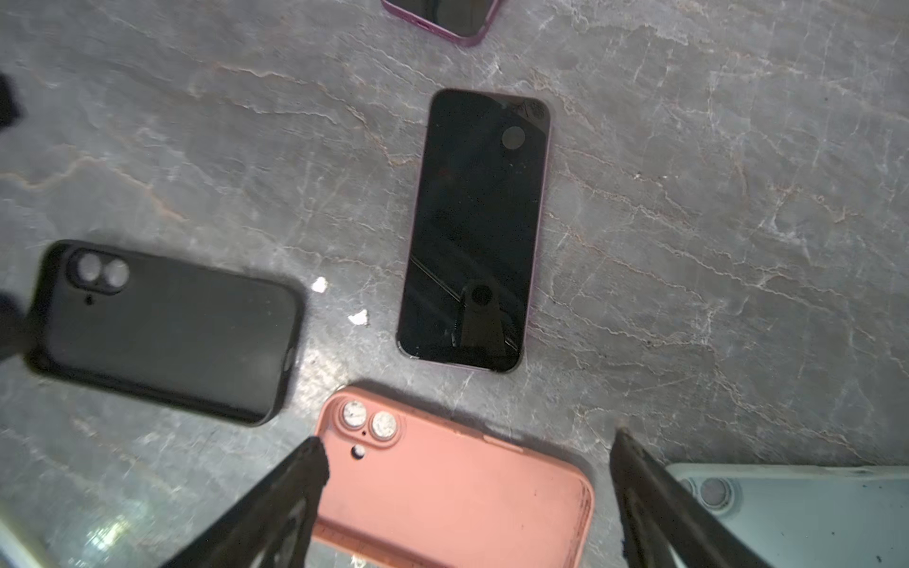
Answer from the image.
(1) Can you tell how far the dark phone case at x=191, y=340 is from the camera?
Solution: 185 mm
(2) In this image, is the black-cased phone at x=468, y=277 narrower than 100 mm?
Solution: Yes
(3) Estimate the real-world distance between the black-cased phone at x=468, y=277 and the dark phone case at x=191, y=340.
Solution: 164 mm
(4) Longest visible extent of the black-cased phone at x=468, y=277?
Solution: 144 mm
